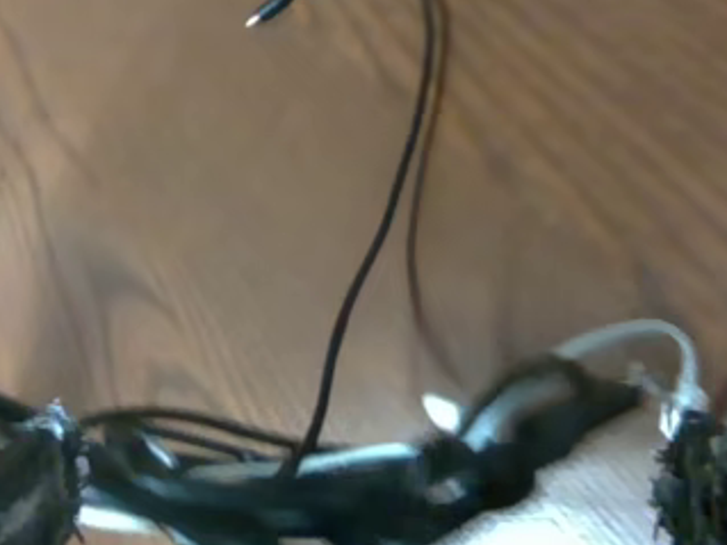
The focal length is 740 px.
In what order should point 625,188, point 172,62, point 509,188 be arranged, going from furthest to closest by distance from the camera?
point 172,62 → point 509,188 → point 625,188

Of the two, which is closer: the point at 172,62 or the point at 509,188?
the point at 509,188

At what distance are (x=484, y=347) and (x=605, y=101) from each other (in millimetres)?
114

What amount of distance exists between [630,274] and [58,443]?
237 mm

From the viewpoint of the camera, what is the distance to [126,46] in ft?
1.775

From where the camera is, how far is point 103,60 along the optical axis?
0.556m

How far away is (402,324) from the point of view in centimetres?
34.2

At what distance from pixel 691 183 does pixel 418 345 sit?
5.17 inches

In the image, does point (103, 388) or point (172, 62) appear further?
point (172, 62)

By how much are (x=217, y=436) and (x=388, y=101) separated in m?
0.197

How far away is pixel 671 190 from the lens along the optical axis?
0.282 meters

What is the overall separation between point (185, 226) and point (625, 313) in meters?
0.270

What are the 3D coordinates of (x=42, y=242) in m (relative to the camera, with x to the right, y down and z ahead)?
(-0.242, -0.022, 0.548)

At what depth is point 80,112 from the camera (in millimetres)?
557

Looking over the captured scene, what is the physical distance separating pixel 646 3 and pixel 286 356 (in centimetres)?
23.3

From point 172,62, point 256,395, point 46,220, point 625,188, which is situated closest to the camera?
point 625,188

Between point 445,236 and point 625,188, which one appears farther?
point 445,236

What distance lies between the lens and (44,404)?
1.637ft

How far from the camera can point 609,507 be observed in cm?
27.2

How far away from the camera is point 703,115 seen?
28.0 cm

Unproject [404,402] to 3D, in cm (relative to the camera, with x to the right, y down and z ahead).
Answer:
(1.8, 5.7, 33.2)

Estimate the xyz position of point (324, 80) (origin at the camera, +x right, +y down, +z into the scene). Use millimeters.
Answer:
(-22, -107, 406)

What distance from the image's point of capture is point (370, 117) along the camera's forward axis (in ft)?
1.249
